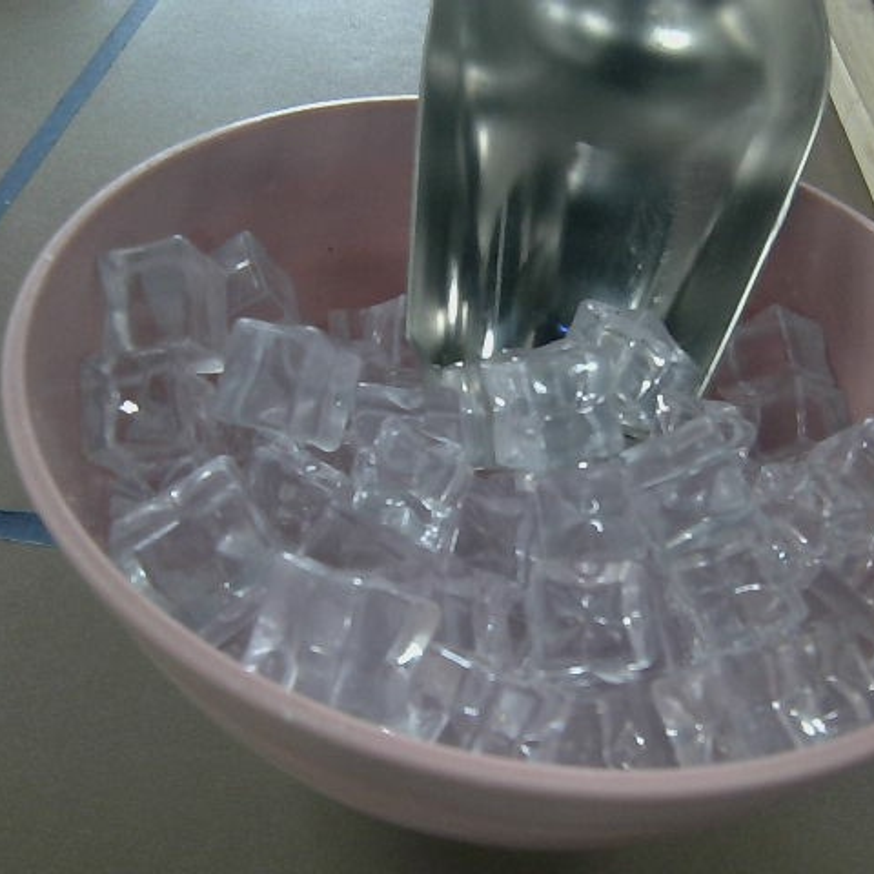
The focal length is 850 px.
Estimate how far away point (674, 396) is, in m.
0.21
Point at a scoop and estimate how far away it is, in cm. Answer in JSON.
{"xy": [612, 146], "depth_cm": 22.1}
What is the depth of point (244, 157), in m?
0.21
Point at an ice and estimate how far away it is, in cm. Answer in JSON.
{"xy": [288, 381], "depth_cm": 20.3}
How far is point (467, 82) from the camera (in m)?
0.21
